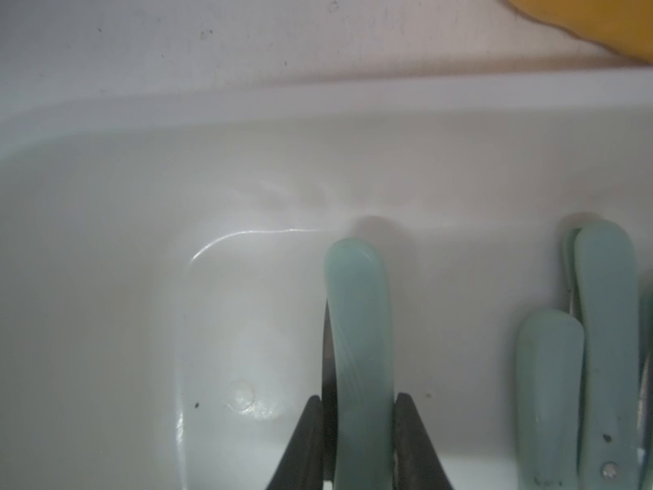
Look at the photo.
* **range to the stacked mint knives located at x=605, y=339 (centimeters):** 9
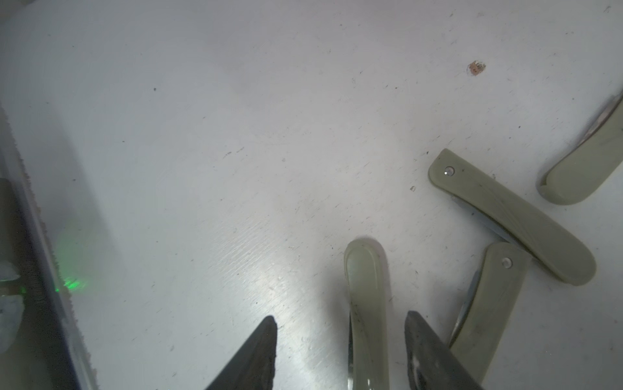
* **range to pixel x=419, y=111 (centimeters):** 15
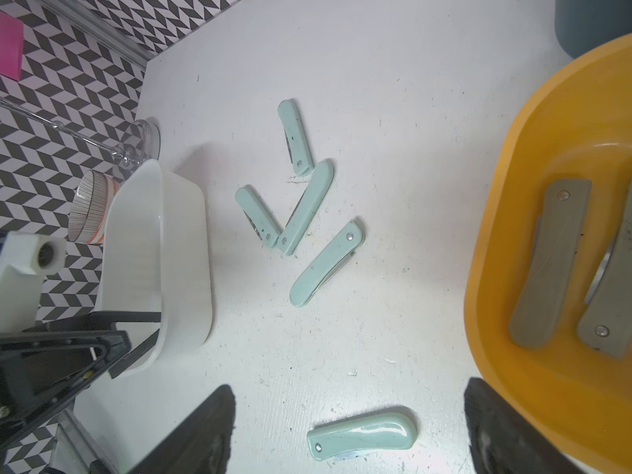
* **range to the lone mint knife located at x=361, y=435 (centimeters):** 20
